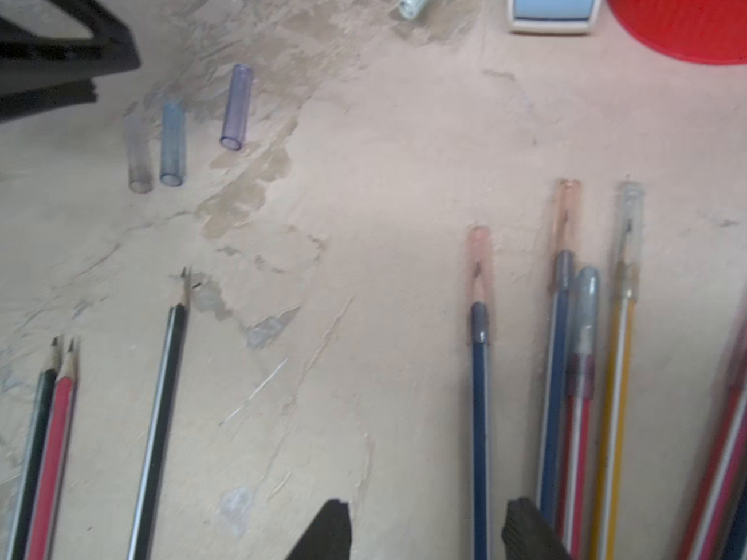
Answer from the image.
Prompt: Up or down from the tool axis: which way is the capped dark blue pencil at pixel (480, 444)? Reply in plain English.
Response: The gripper should go down.

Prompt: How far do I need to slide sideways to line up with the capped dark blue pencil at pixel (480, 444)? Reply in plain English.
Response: Should be 1.9 cm right.

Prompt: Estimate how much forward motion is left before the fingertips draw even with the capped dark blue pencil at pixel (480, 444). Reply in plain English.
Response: That'd be 4.8 cm.

